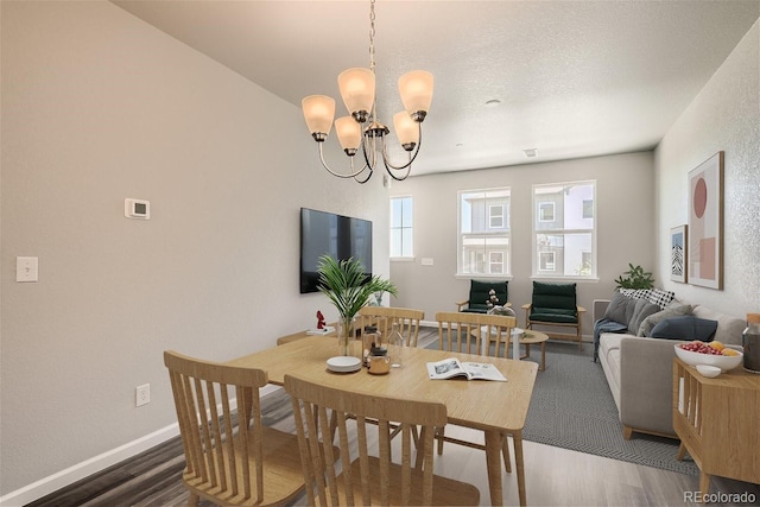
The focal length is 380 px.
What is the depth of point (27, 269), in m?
1.869
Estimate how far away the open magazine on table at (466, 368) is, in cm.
166.6
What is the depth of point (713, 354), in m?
1.961
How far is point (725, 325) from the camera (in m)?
2.445
